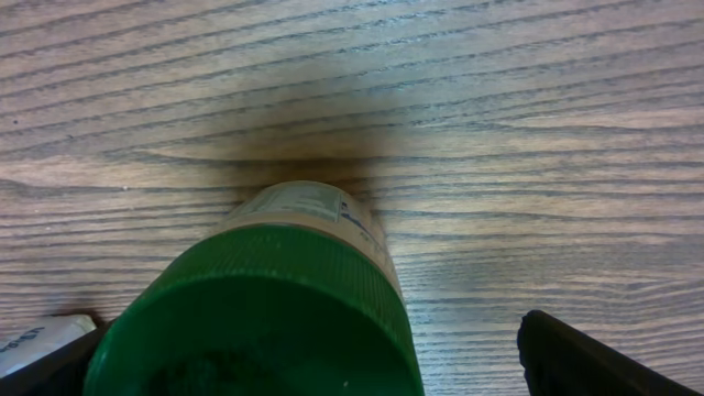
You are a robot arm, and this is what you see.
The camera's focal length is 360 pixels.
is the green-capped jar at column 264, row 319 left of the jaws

Yes

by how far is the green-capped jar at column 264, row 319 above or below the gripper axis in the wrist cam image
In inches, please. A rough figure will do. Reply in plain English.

In the gripper's frame, the green-capped jar at column 264, row 319 sits relative to its pointing line, up or down, at 1 inch up.

